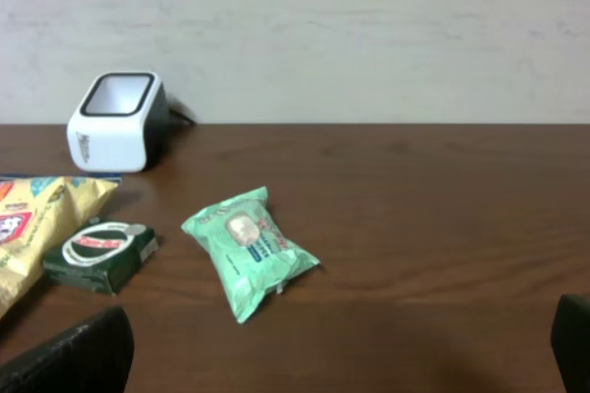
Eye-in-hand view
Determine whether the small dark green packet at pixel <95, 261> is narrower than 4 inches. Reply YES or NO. YES
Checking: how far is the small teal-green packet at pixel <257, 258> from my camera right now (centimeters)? 31.8 centimeters
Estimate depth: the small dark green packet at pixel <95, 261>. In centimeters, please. 32.5 centimeters
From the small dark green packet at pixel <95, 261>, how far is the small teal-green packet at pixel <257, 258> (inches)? 5.1 inches
